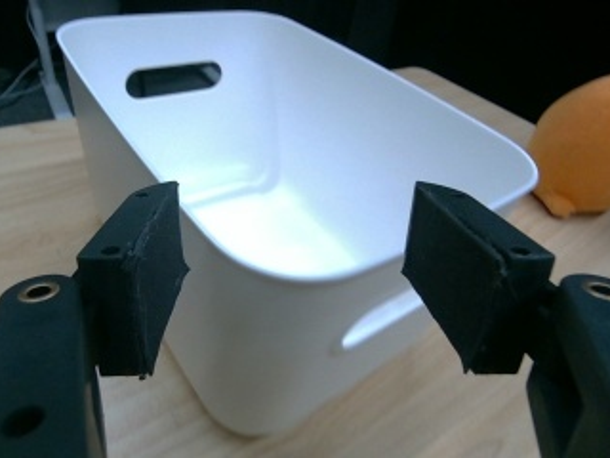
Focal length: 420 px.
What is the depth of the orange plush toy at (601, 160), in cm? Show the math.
True span ≈ 13.5 cm
Edge pixels: (601, 77), (601, 210)
Apparent span = 210 - 77 = 133 px
Distance from the camera = focal length * true span / apparent span = 420 * 13.5 / 133 = 42.6 cm
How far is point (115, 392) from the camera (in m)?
0.240
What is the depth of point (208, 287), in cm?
15.7
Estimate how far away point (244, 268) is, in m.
0.125
